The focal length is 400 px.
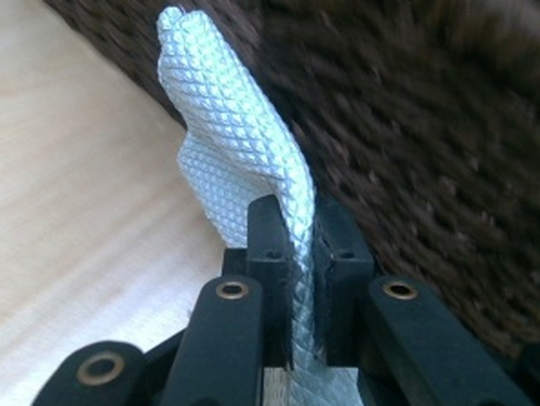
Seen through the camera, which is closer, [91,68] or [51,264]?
[51,264]

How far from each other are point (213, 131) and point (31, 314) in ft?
0.337

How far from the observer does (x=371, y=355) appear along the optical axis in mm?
75

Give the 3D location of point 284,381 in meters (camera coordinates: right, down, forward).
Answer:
(0.003, 0.039, 0.087)

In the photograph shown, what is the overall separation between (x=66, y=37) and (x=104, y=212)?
11.6 centimetres

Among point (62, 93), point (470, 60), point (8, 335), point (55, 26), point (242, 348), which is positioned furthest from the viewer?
point (55, 26)

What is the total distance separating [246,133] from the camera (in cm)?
9.9

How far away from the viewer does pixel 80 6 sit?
0.196m

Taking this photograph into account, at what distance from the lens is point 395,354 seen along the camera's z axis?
6.1 centimetres

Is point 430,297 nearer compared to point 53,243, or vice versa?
point 430,297

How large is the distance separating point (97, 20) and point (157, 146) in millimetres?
71

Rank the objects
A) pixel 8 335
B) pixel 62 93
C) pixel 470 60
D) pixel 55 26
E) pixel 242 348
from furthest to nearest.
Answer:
1. pixel 55 26
2. pixel 62 93
3. pixel 8 335
4. pixel 470 60
5. pixel 242 348

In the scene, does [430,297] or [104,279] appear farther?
[104,279]

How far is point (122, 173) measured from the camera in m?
0.178

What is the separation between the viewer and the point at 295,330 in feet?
0.287

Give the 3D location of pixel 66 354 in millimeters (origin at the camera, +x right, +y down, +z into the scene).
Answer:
(-74, 55, 139)

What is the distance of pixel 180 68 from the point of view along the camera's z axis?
10.4 centimetres

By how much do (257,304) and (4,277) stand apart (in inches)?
5.11

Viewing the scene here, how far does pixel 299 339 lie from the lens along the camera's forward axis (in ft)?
0.286

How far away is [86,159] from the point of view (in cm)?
17.8

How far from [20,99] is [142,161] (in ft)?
0.238

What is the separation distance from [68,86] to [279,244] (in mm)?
171

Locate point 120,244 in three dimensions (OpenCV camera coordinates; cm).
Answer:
(-6.2, 1.7, 16.1)
